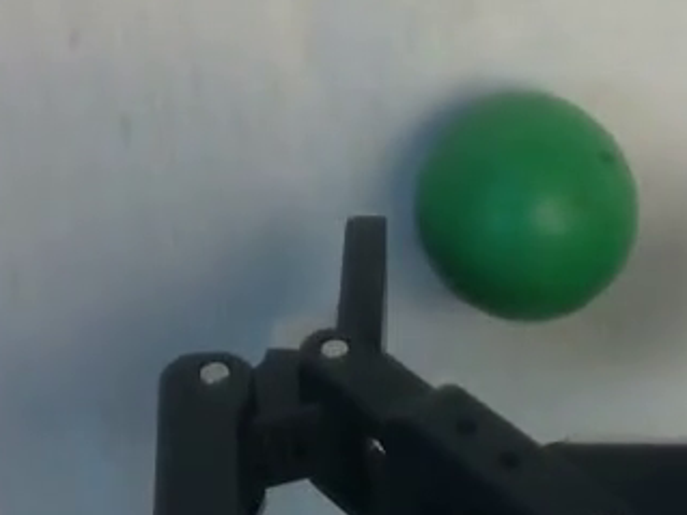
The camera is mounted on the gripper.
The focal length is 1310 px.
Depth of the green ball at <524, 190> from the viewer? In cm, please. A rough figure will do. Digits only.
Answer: 24
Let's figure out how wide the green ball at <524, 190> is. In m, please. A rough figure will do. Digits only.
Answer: 0.04
